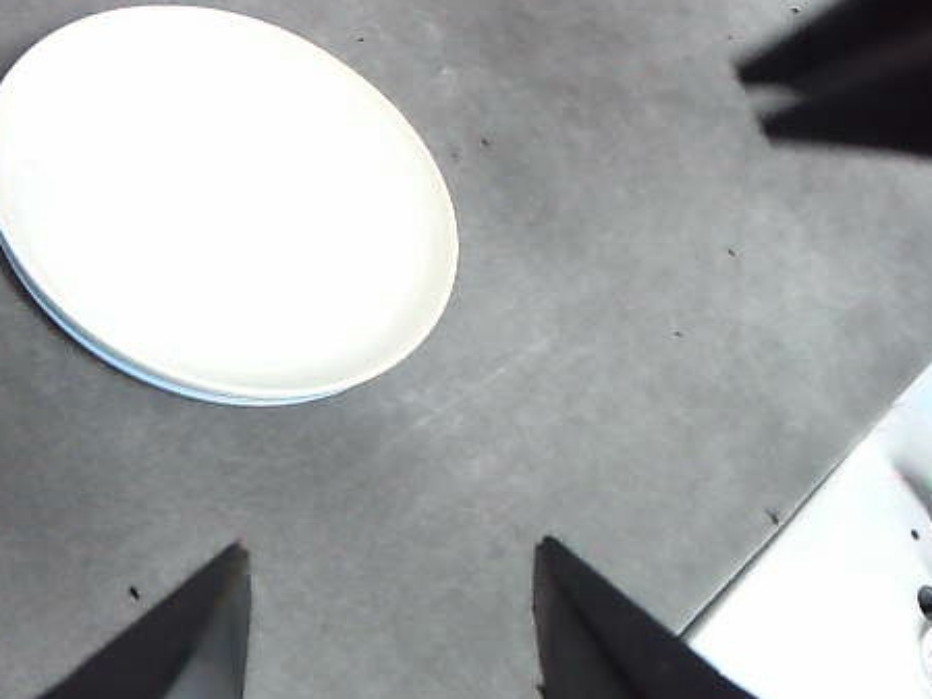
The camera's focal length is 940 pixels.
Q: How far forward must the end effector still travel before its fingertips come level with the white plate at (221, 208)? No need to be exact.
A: 31 centimeters
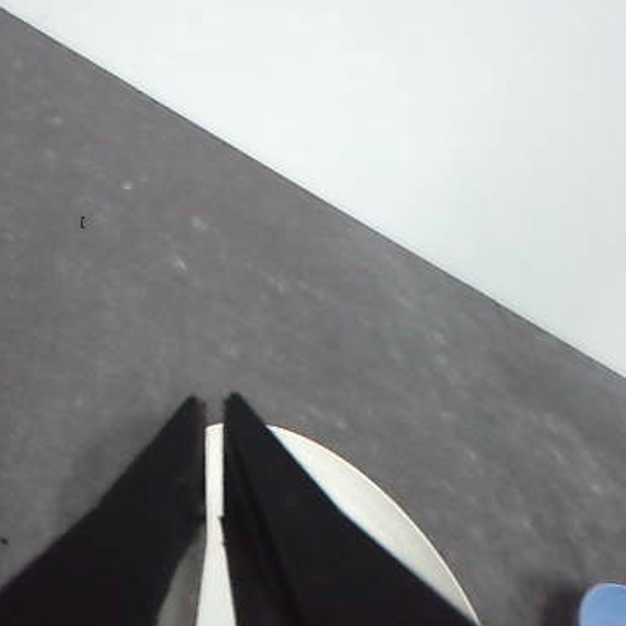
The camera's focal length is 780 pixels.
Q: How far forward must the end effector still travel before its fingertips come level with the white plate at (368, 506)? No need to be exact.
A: 24 centimeters
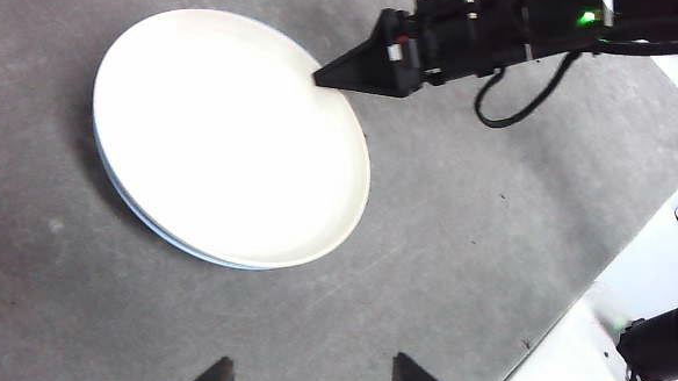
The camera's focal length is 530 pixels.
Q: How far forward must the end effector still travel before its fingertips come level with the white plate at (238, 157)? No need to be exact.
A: 30 centimeters
